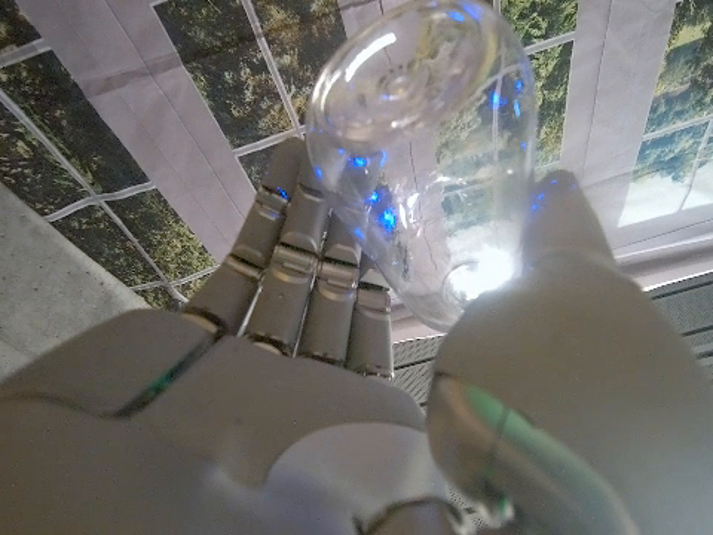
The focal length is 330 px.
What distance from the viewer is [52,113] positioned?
1.713 feet

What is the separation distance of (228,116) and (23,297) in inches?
17.26

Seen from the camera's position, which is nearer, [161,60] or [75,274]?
[161,60]

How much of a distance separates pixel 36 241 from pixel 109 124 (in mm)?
265

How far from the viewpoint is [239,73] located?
500mm

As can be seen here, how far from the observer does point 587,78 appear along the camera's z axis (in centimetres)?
52.6

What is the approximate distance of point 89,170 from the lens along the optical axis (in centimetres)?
57.7

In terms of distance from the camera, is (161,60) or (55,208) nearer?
(161,60)

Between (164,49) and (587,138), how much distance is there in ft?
2.263

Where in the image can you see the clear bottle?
[428, 134]

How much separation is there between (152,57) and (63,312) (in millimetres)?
452

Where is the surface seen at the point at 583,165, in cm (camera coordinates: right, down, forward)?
(43.3, -17.8, 61.7)

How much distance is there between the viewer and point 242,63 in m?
0.492

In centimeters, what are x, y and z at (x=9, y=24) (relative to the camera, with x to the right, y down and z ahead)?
(-43.6, -28.3, 45.7)

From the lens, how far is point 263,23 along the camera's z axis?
0.465m

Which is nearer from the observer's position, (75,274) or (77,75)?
(77,75)

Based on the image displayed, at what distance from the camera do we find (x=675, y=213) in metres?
0.692

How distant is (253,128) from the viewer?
1.801ft
